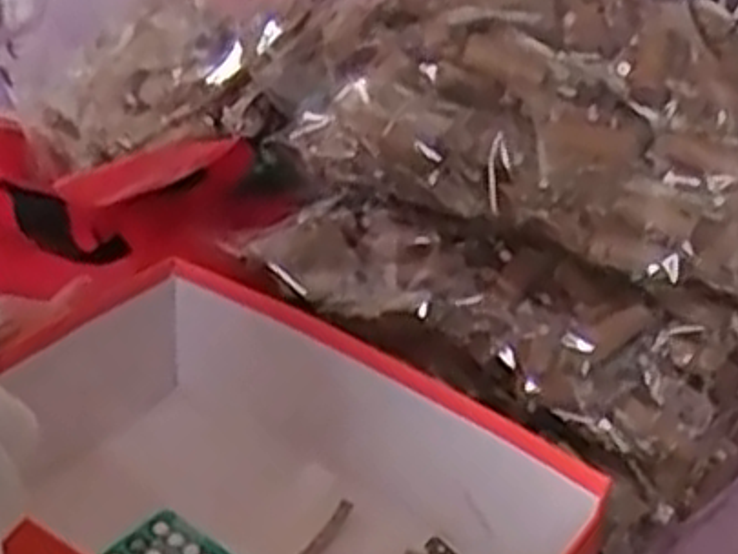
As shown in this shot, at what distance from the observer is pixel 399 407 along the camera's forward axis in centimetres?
66.1

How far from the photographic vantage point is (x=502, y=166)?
0.68 meters

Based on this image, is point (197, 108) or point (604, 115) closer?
point (604, 115)

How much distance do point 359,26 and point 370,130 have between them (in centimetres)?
7.7

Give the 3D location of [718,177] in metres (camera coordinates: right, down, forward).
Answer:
(0.200, -0.057, 0.688)

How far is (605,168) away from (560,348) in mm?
107

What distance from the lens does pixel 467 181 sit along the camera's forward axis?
0.69 meters

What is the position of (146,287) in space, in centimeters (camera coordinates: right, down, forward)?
(-13.1, 0.6, 73.5)

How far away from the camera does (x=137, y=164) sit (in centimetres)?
76.8

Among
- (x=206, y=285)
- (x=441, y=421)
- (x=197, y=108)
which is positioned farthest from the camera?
(x=197, y=108)

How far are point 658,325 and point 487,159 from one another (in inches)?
5.38

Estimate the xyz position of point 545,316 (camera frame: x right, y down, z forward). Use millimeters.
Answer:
(99, 22, 681)

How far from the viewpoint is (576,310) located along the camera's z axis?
2.338 ft

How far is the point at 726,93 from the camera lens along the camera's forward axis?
2.341ft

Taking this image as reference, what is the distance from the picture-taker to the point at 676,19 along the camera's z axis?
750mm

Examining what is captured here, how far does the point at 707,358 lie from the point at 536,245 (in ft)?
0.39

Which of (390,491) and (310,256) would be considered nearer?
(390,491)

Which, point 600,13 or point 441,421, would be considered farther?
point 600,13

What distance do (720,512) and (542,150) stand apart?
262mm

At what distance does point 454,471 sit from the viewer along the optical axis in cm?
64.8

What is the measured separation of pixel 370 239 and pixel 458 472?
164mm

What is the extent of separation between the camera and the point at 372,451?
0.68 m

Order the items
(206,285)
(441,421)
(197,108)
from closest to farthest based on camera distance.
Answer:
(441,421), (206,285), (197,108)
